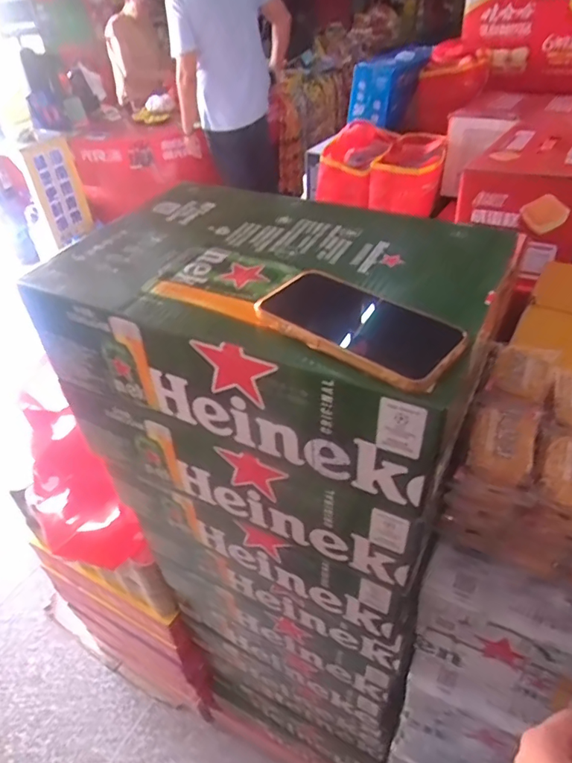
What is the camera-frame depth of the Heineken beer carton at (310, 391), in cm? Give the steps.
Edge pixels: (31, 271), (466, 417)
Real size parallel to the image plane ~ 46.3 cm
Apparent size = sqrt((466 - 31)**2 + (417 - 271)**2) = 459 px
Focal length ~ 500 px
Depth = focal length * real size / apparent size = 500 * 46.3 / 459 = 50.4 cm
